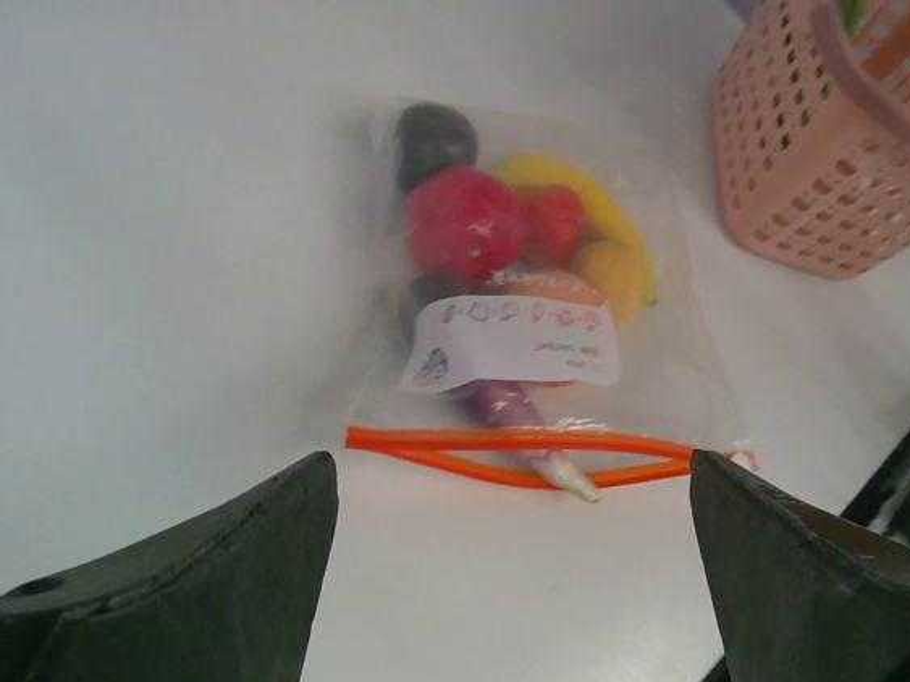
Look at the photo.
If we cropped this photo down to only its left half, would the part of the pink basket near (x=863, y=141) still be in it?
no
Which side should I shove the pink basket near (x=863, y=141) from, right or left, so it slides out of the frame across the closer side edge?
left
